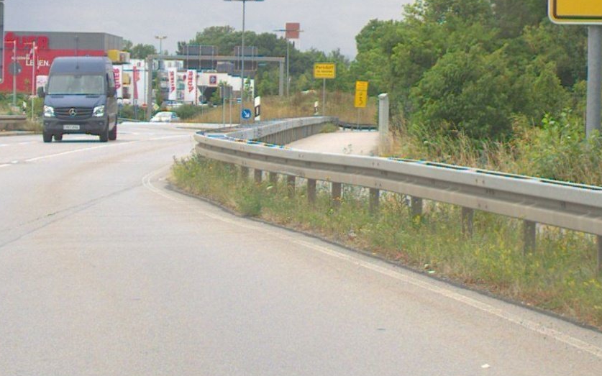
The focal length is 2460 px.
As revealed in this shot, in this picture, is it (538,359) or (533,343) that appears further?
(533,343)

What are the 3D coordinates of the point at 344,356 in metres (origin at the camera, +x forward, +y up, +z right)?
(13.80, -0.94, 0.24)

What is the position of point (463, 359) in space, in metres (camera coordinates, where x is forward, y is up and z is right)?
(13.68, -0.94, 0.90)

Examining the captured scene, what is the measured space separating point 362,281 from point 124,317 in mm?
3346

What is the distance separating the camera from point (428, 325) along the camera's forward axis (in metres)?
15.5

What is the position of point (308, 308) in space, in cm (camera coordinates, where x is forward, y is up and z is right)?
(1666, -81, 5)

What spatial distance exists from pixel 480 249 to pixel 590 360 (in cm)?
640

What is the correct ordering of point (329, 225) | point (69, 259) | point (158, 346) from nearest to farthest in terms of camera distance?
point (158, 346)
point (69, 259)
point (329, 225)

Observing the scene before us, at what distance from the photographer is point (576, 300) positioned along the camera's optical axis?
16579mm

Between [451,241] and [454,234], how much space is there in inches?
73.4

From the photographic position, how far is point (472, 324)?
51.2 ft

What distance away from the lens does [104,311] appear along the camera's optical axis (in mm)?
16384

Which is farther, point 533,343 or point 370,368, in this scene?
point 533,343

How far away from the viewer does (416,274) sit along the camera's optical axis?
1932 cm

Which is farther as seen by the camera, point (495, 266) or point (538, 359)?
point (495, 266)

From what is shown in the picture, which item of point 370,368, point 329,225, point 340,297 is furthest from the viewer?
point 329,225

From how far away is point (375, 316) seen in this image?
1604 centimetres

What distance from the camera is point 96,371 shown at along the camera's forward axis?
12.9 m

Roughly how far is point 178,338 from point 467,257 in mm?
5473

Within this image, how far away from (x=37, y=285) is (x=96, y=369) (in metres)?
5.57

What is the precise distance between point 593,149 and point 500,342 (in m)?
17.2

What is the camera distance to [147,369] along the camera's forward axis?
1312cm

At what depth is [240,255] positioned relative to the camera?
21480 mm
